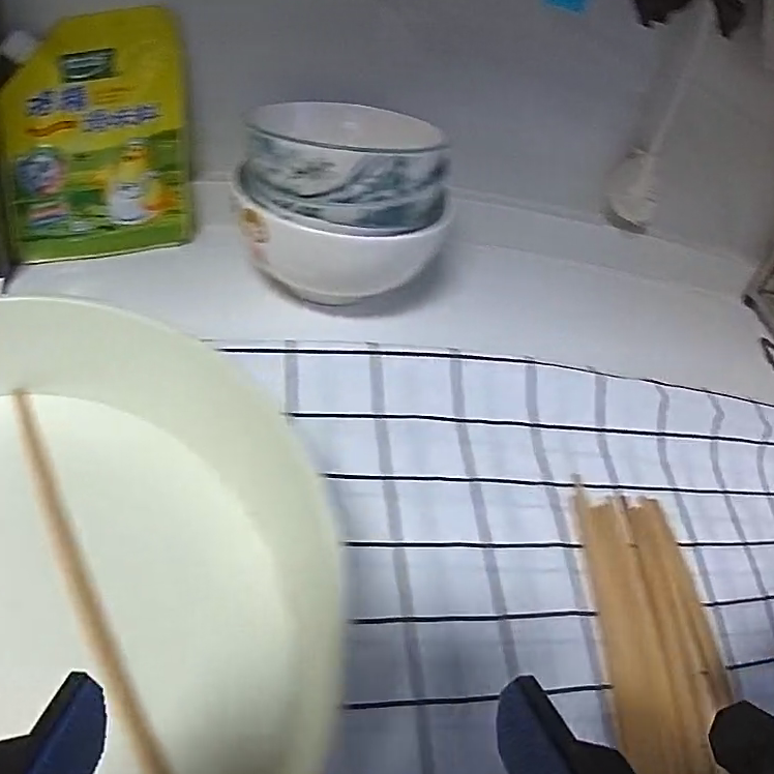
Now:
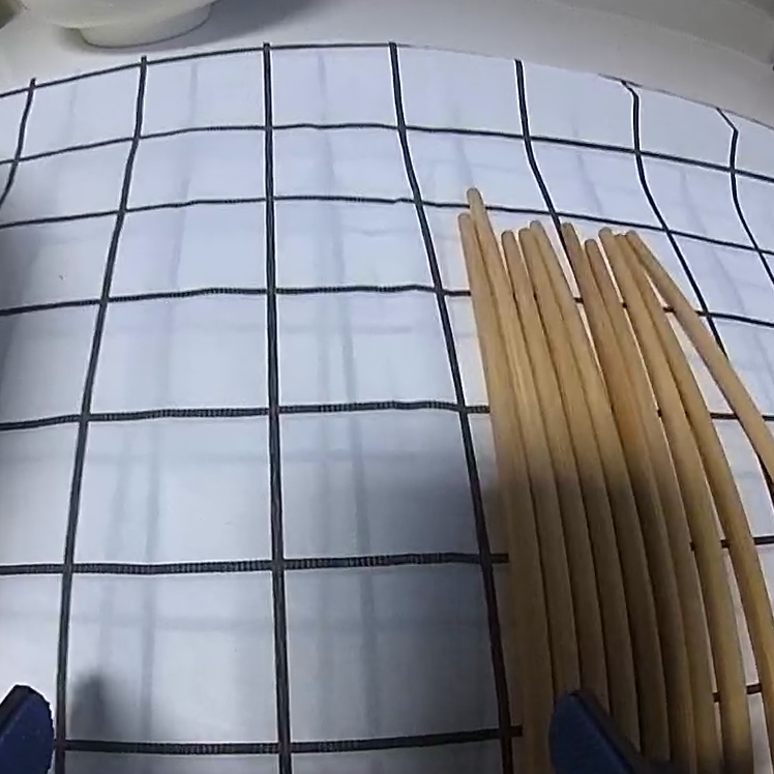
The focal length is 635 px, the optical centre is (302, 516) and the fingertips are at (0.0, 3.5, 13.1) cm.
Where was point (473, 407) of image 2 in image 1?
[587, 613]
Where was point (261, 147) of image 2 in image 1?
[455, 436]
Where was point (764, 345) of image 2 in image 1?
[725, 558]
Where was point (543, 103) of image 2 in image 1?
[611, 404]
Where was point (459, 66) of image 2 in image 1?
[567, 379]
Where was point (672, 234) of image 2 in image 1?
[678, 491]
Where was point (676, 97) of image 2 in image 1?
[684, 388]
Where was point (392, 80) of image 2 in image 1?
[528, 388]
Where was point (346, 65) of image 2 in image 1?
[501, 375]
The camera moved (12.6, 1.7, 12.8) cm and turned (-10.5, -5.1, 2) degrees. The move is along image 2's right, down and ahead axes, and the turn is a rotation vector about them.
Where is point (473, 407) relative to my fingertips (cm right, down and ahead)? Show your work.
Match in image 1: (587, 613)
Lens distortion: too large to triangulate
Depth by eye: about 15.4 cm
Right of the camera: about 4.3 cm
Down from the camera: about -2.8 cm
From the fingertips = (right, down, depth) - fingertips = (4.3, -2.8, 15.4) - (0.0, 3.5, 13.1) = (4.3, -6.3, 2.3) cm
Would closing now pinch that exact spot? no
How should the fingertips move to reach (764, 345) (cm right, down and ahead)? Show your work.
Match in image 1: (725, 558)
Lens distortion: too large to triangulate
Depth by eye: about 16.7 cm
Right of the camera: about 15.6 cm
Down from the camera: about -5.8 cm
From the fingertips = (right, down, depth) - fingertips = (15.6, -5.8, 16.7) - (0.0, 3.5, 13.1) = (15.6, -9.3, 3.6) cm
Would closing now pinch that exact spot? no
